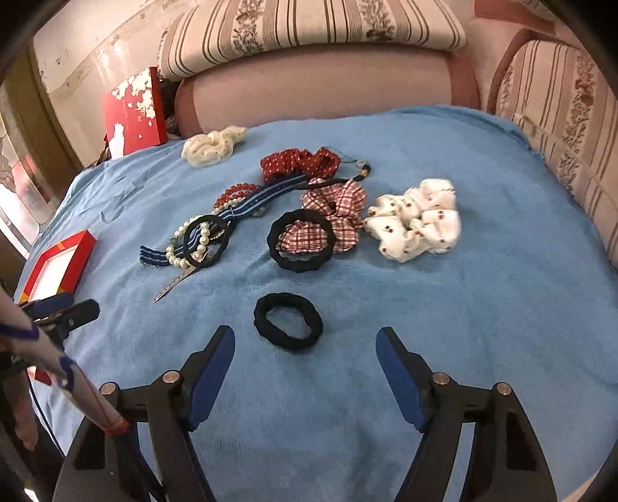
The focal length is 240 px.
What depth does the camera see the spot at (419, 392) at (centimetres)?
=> 6.4 centimetres
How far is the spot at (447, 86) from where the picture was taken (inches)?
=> 13.8 inches
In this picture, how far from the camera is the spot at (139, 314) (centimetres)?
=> 19.8 centimetres
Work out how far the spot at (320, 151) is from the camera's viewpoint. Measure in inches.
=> 10.5 inches
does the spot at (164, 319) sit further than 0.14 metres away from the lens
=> yes
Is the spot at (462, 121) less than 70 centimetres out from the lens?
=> yes
